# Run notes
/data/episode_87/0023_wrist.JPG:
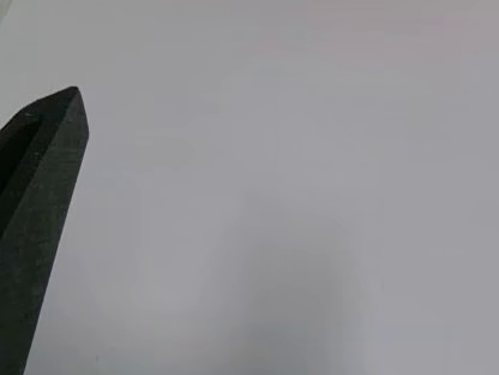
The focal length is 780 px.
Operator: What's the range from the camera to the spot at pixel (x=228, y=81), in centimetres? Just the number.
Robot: 29.7
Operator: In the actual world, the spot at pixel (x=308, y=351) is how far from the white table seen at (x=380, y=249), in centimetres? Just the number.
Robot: 4.7
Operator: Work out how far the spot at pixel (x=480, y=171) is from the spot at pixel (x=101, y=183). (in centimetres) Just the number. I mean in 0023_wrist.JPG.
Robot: 14.2
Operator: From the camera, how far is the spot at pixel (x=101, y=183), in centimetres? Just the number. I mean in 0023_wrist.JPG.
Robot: 26.6
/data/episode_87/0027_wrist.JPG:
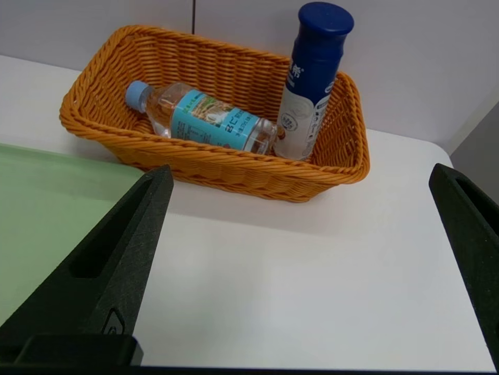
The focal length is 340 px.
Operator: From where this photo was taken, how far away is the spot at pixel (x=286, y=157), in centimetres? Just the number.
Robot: 40.1
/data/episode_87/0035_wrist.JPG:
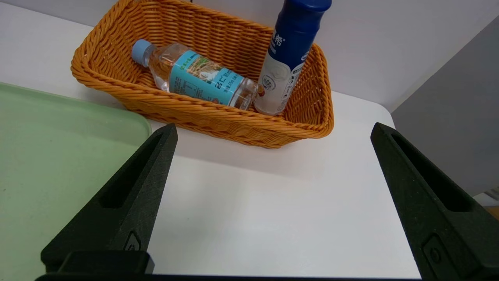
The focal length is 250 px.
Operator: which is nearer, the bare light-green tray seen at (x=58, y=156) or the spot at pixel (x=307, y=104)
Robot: bare light-green tray seen at (x=58, y=156)
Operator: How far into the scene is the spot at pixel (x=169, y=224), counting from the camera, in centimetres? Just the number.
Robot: 26.9
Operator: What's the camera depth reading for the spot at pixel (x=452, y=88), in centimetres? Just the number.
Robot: 59.6
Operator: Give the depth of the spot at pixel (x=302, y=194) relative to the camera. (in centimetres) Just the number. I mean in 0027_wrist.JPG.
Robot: 36.9
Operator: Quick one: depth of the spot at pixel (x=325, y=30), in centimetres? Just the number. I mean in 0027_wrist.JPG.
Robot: 27.5
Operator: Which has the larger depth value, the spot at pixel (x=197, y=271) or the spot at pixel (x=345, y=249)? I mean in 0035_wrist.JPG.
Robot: spot at pixel (x=345, y=249)
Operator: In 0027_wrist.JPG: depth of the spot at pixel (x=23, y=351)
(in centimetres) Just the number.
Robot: 5.9
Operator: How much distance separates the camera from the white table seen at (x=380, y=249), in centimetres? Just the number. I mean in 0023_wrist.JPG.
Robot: 27.1
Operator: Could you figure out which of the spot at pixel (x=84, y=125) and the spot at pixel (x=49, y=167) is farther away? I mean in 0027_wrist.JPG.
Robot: spot at pixel (x=49, y=167)
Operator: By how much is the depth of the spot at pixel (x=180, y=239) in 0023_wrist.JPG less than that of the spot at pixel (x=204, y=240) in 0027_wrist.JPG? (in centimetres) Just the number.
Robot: 8.1
